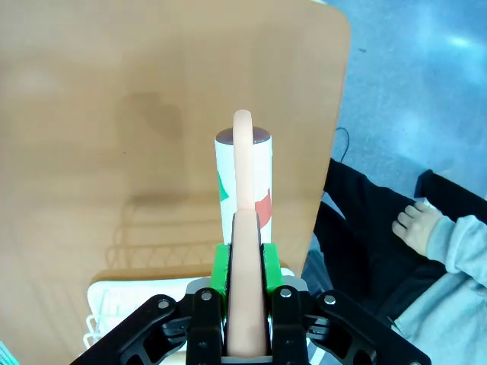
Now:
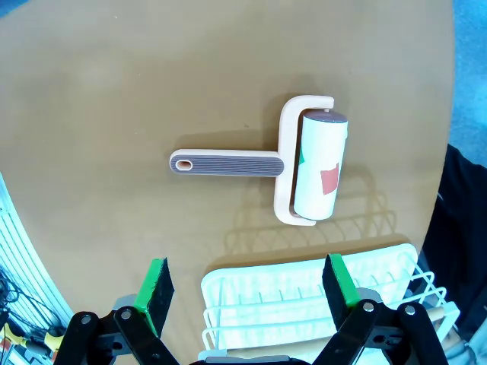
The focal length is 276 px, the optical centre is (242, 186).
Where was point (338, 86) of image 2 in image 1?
[211, 121]
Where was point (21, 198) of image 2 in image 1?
out of view
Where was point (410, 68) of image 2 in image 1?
[289, 107]
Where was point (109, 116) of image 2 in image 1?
[11, 133]
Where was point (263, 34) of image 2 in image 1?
[146, 69]
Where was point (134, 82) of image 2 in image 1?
[33, 104]
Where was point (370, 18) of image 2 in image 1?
[252, 58]
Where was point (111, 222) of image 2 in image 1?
[9, 229]
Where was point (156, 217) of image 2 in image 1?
[46, 229]
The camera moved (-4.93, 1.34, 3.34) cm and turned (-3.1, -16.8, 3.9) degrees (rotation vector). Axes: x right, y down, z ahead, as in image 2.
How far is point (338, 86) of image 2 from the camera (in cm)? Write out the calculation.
Match in image 1: (211, 121)
Lens distortion: too large to triangulate
Estimated depth ≈ 25.4 cm
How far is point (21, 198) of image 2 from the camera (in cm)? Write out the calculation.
Match in image 1: out of view, so can't triangulate
Estimated depth ≈ 29.4 cm
